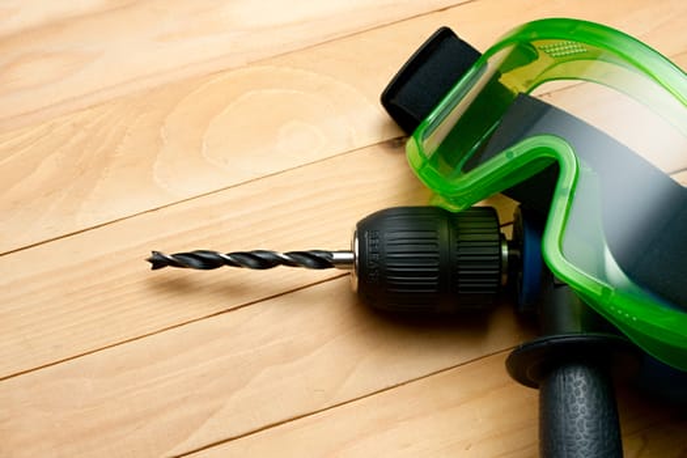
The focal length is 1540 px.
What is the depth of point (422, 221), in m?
0.63
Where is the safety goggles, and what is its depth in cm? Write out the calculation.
Pixel: (577, 165)
Opposite edges: (496, 45), (685, 369)
Span in the image = √((685 − 496)² + (369 − 45)²) = 375 px
True span ≈ 14.7 cm
Depth = focal length × true span / span in the image = 1540 × 14.7 / 375 = 60.4 cm
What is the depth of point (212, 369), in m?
0.65
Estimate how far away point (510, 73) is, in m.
0.64
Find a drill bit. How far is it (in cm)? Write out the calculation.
Pixel: (251, 258)
Opposite edges: (149, 261), (353, 258)
Span in the image = √((353 − 149)² + (261 − 258)²) = 204 px
True span ≈ 8.6 cm
Depth = focal length × true span / span in the image = 1540 × 8.6 / 204 = 64.9 cm
